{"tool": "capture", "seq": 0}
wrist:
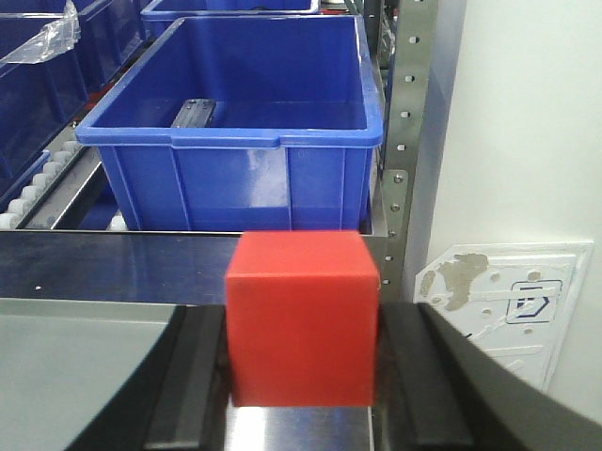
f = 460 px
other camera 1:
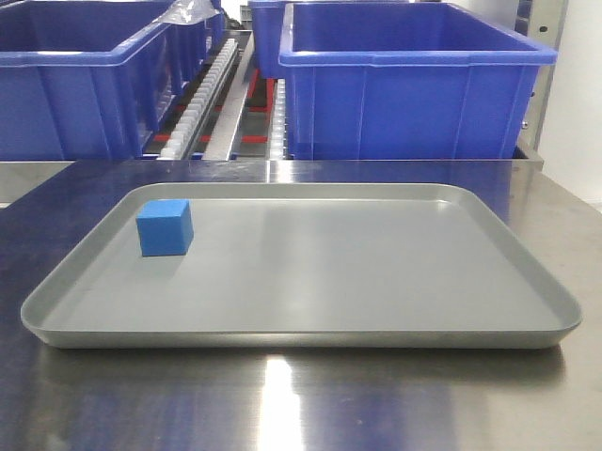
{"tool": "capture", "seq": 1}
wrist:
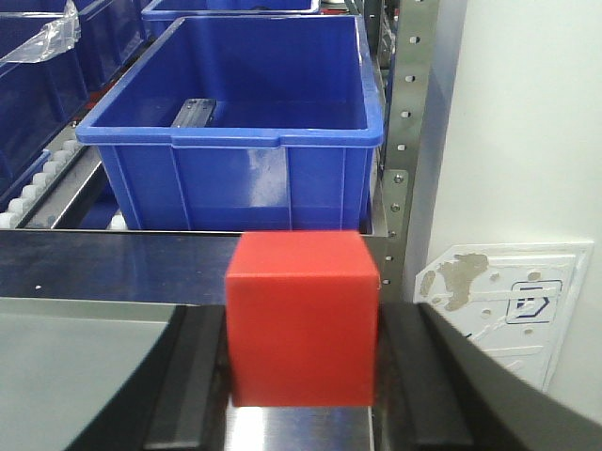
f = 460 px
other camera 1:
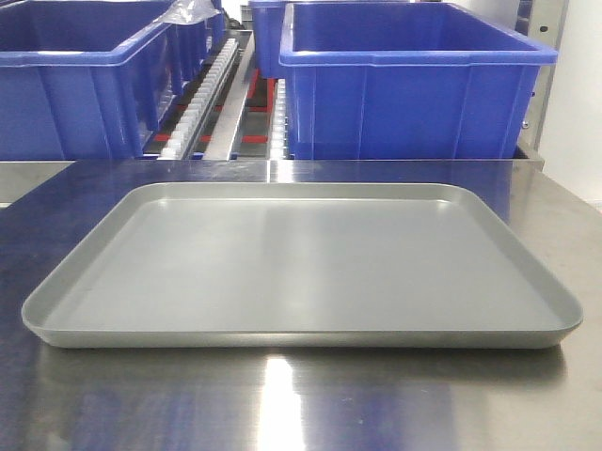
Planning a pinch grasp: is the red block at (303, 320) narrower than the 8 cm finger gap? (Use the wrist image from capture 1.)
Yep.
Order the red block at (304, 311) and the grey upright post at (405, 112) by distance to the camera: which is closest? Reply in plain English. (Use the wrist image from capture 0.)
Measured from the camera, the closer of the red block at (304, 311) and the grey upright post at (405, 112) is the red block.
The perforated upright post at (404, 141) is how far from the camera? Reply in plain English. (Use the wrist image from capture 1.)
Judging by eye, the perforated upright post at (404, 141) is 67.5 cm from the camera.
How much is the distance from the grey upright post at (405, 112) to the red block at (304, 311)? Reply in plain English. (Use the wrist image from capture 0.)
Taking depth into account, the grey upright post at (405, 112) and the red block at (304, 311) are 59.5 cm apart.
